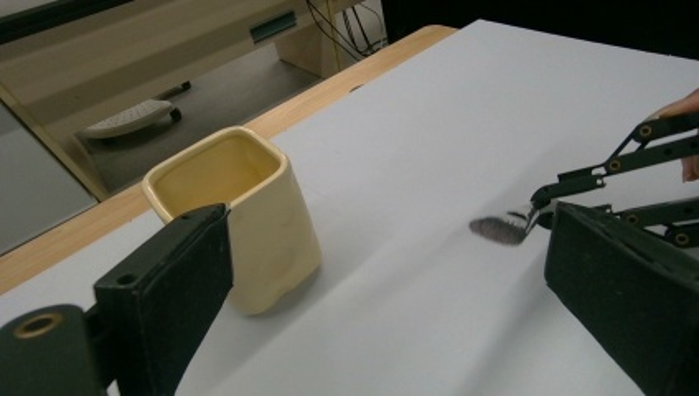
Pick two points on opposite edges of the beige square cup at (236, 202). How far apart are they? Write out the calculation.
Physical span ≈ 12.8 cm
Edges: (190, 147), (302, 281)
Span in the image = √((302 - 190)² + (281 - 147)²) = 175 px
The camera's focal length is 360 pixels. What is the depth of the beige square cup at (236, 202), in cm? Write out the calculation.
Distance from the camera = focal length · physical span / span in the image = 360 · 12.8 / 175 = 26.3 cm
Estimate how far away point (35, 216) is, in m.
1.193
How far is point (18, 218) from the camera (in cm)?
116.3
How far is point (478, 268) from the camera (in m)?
0.273
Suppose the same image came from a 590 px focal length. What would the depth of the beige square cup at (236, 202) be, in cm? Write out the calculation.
Distance from the camera = focal length · physical span / span in the image = 590 · 12.8 / 175 = 43.2 cm
